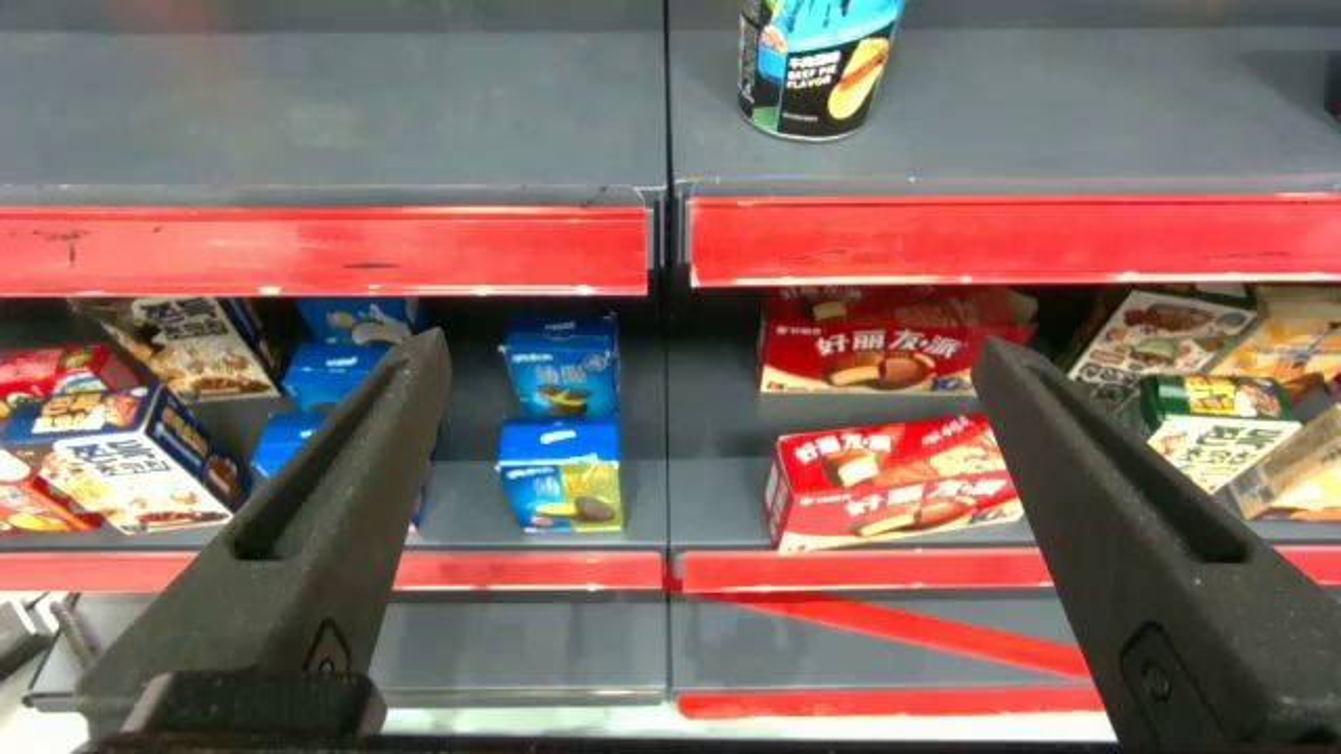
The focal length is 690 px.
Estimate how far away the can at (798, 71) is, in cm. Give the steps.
True span ≈ 6.8 cm
Endpoints: (740, 71), (883, 71)
Span in pixels = 883 − 740 = 143 px
Distance = focal length × true span ÷ span in pixels = 690 × 6.8 ÷ 143 = 32.8 cm
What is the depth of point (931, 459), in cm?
54.9
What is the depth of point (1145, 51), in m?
0.393
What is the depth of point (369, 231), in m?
0.318
